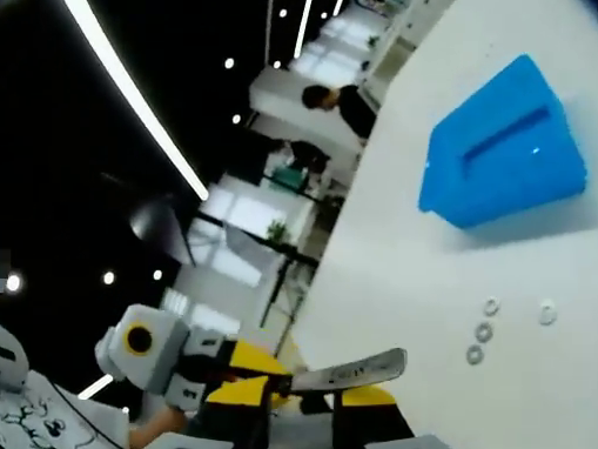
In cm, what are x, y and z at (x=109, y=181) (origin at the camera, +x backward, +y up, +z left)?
(-72.0, 18.6, 69.4)

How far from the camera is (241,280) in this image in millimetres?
4403

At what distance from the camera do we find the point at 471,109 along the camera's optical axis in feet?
0.651

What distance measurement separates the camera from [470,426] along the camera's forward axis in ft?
0.315

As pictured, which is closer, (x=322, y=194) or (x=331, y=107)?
(x=331, y=107)

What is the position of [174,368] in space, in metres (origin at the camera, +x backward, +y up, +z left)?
(-0.178, -0.127, 0.115)

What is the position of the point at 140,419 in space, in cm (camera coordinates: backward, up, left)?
(-280.7, -343.8, 298.5)

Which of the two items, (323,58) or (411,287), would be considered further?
(323,58)

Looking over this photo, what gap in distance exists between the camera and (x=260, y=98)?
3.788 meters

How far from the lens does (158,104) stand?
2389 millimetres

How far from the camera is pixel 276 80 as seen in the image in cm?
365.0

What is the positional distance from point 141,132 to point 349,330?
10.067 ft

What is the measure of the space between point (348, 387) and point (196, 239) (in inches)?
181.08

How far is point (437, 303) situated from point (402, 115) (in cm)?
57.8

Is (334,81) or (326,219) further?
(334,81)

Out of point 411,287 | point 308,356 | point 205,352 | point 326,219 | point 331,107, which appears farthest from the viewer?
point 326,219

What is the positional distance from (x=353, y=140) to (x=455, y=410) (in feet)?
14.166

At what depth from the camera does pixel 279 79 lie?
366.0 cm

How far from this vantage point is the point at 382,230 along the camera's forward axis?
1.426 feet

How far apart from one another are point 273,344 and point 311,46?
646.4 cm

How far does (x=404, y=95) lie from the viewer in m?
0.668

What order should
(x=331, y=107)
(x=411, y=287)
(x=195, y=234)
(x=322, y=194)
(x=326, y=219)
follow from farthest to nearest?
(x=195, y=234) → (x=326, y=219) → (x=322, y=194) → (x=331, y=107) → (x=411, y=287)

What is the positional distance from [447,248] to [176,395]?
30.1cm
